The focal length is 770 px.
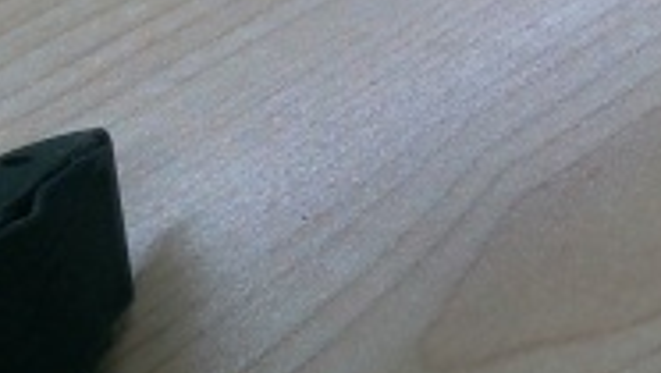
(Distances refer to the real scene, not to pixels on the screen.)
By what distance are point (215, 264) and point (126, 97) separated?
2.8cm

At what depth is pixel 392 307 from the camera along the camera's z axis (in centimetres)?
9.7

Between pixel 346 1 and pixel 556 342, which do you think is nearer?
pixel 556 342

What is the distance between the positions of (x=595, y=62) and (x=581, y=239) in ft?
0.088

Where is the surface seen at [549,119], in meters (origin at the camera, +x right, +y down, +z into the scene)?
(0.030, -0.009, 0.104)

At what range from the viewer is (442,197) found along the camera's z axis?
3.99 inches

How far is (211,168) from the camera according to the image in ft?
0.348

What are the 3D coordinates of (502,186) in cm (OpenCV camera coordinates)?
(2.3, 0.0, 10.1)

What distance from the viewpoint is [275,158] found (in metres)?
0.106

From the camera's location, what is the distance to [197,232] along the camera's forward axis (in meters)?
0.103

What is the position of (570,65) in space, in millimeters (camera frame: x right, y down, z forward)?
(35, -17, 106)

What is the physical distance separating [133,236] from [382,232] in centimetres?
3.2

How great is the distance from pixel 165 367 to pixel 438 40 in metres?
0.057

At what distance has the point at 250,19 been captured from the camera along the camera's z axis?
11.4 centimetres

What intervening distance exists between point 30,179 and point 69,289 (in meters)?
0.011

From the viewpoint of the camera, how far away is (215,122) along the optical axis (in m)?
0.109

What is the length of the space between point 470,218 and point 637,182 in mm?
23

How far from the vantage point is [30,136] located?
11.0cm

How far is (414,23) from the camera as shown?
0.111 m
